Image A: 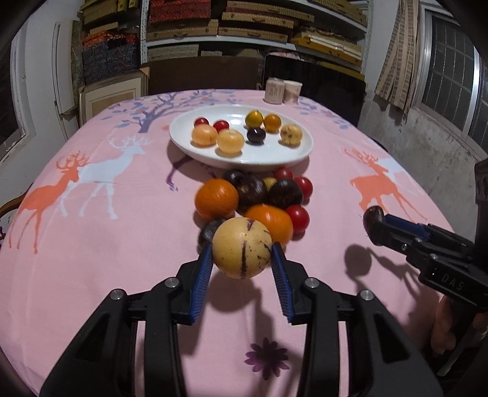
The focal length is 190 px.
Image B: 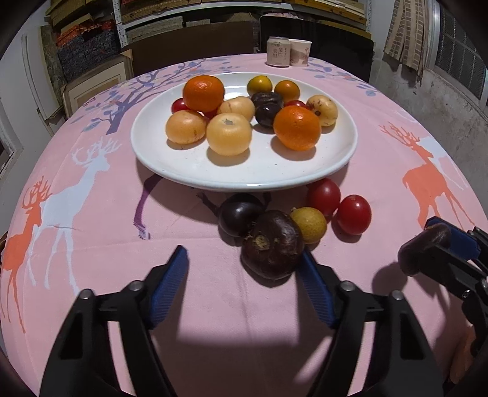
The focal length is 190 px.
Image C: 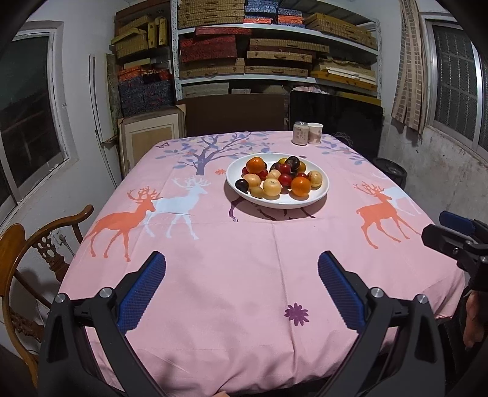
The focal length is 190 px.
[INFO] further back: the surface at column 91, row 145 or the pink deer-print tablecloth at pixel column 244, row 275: the surface at column 91, row 145
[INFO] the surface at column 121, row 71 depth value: 116.8 centimeters
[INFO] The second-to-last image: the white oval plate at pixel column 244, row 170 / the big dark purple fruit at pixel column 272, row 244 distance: 8.0 centimeters
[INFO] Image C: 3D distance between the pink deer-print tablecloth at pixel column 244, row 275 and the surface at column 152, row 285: 19.6 centimeters
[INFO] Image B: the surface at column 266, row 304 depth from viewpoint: 10.7 centimeters
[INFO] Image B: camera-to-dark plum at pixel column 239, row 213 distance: 12.1 centimeters
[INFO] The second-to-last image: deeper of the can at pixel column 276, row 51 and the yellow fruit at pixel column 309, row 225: the can
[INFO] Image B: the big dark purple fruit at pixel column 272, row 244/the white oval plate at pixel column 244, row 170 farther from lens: the white oval plate
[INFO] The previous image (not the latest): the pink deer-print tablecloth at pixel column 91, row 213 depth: 14.8 centimeters
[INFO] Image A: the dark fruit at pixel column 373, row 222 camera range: 13.8 centimeters
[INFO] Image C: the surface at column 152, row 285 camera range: 9.1 centimeters
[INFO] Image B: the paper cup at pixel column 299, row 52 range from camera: 38.2 centimeters
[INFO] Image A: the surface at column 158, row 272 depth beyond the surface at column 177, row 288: 7.9 centimeters
